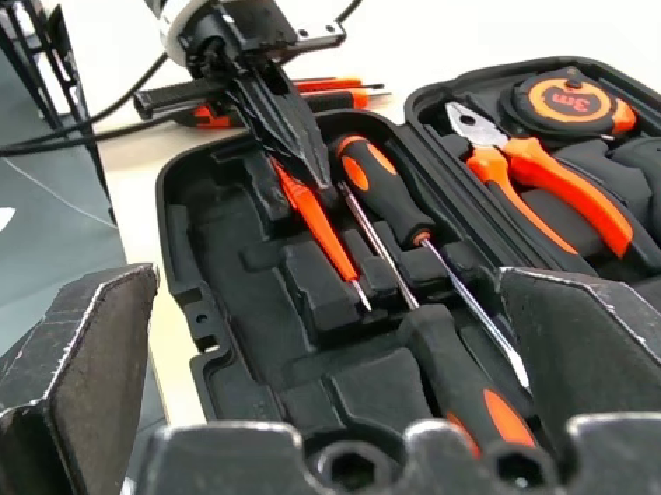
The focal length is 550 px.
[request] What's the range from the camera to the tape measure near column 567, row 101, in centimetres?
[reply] 32.9 centimetres
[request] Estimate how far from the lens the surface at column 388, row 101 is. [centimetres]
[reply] 38.9 centimetres
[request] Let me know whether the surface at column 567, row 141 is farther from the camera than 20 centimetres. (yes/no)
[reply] yes
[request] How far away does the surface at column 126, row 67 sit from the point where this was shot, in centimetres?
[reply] 44.1 centimetres
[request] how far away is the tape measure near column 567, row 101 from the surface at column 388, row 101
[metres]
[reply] 0.114 metres
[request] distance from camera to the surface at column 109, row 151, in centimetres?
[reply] 36.1 centimetres
